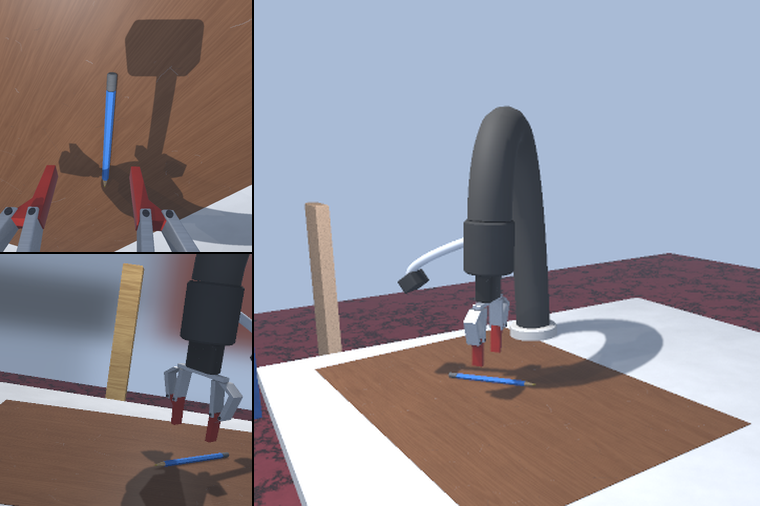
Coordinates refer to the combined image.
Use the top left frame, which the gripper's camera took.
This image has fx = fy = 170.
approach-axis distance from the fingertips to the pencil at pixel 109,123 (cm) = 3.6
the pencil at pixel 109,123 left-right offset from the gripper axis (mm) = right 13
